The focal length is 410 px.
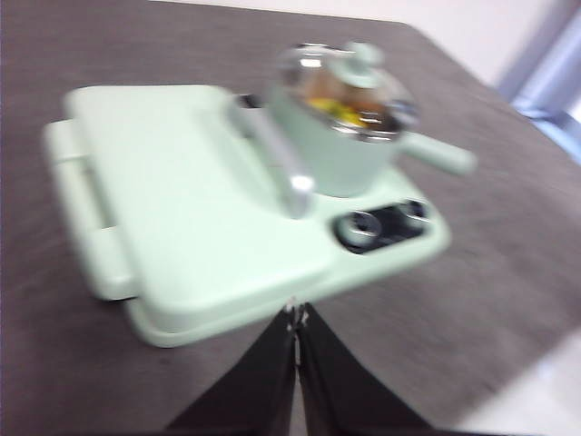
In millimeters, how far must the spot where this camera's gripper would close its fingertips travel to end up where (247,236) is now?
209

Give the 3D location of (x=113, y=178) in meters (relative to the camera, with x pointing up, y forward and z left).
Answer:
(0.032, 0.327, 0.145)

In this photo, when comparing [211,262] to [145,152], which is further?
[145,152]

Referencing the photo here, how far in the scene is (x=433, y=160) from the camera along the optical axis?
0.472 meters

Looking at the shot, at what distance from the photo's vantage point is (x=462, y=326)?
0.463 meters

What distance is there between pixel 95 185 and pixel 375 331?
11.52 inches

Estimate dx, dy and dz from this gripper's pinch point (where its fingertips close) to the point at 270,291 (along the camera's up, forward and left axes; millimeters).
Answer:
(-25, 188, 22)

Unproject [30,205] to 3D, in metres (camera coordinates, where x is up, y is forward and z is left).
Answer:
(0.012, 0.386, 0.249)

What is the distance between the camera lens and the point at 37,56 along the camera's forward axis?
52.1 centimetres

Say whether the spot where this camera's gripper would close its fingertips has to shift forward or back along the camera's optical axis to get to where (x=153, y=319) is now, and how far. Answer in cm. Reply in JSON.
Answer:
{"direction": "forward", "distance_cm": 16.4}

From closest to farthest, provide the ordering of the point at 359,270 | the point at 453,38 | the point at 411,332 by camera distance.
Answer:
the point at 359,270 < the point at 411,332 < the point at 453,38

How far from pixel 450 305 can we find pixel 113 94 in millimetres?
420

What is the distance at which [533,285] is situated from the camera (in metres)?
0.550

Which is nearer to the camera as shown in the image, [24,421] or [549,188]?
[24,421]

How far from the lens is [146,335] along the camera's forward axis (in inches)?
12.23

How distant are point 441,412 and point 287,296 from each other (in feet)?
0.623

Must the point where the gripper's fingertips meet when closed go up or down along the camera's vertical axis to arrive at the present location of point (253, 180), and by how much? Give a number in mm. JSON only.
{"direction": "up", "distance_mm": 64}

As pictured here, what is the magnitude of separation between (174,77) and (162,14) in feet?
0.614

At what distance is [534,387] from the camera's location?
438mm

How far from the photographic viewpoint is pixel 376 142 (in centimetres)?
39.8

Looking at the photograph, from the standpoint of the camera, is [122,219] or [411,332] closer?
[122,219]

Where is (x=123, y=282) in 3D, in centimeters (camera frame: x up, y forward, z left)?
(-4.4, 28.4, 11.9)

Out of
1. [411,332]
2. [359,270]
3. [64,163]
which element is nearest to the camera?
[64,163]

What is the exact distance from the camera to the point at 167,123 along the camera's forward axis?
1.266 feet

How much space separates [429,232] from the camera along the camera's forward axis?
1.503 feet

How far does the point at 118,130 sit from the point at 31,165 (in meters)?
0.125

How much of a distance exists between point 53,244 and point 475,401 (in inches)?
16.60
